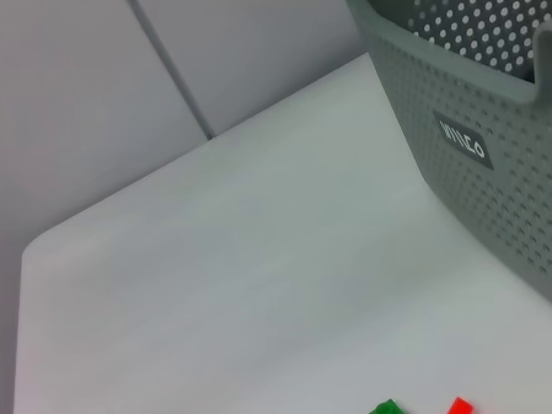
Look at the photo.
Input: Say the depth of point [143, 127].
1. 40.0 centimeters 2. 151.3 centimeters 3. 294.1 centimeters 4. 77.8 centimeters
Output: 4. 77.8 centimeters
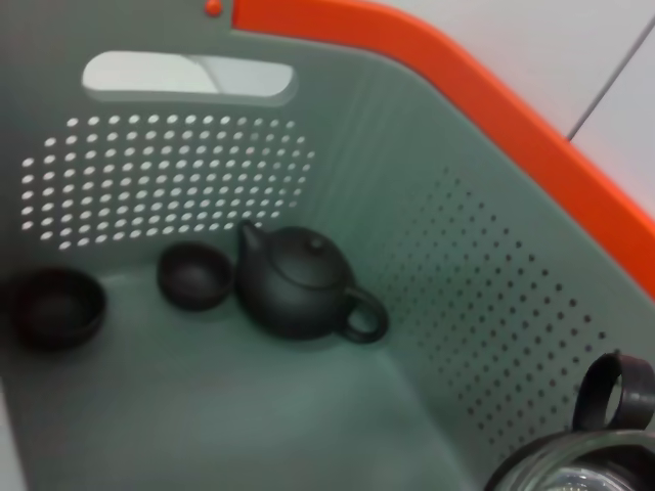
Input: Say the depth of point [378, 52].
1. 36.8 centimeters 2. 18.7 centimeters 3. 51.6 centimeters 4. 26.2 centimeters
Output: 1. 36.8 centimeters
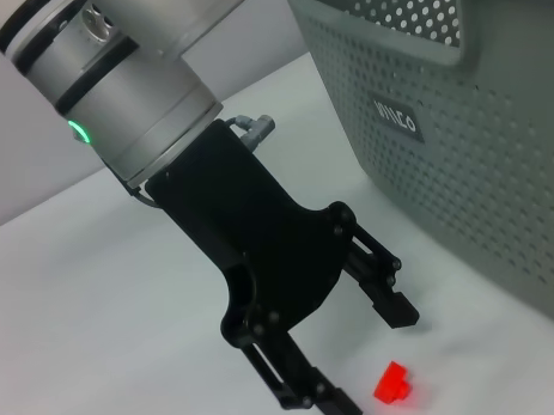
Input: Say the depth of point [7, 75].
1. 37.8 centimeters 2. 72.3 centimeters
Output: 2. 72.3 centimeters
